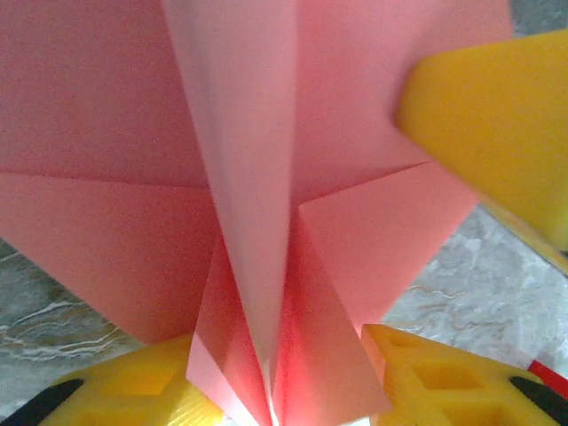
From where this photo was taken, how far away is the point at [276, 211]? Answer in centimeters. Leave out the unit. 8.8
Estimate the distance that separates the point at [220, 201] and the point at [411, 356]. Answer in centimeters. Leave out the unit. 5.3
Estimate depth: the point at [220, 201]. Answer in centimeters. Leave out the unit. 8.2
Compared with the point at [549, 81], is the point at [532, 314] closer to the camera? no
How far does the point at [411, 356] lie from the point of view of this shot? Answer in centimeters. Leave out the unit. 7.0
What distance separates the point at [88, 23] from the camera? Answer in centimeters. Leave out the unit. 6.6
